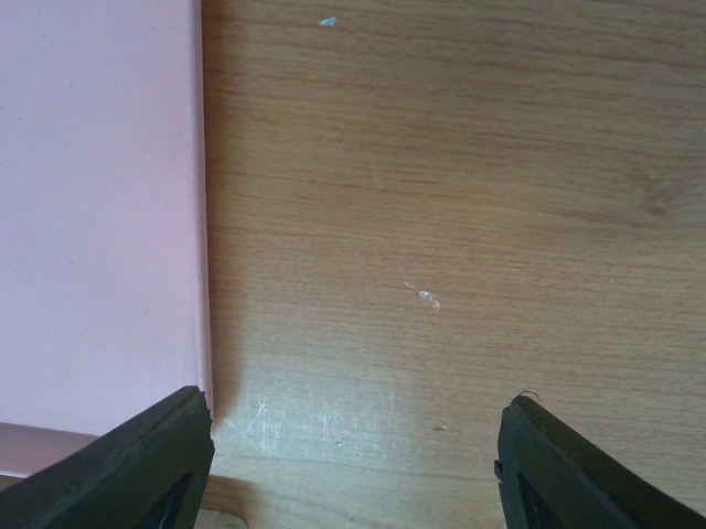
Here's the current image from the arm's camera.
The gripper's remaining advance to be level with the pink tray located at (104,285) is 5.6 centimetres.
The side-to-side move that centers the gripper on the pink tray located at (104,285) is 8.7 centimetres left.
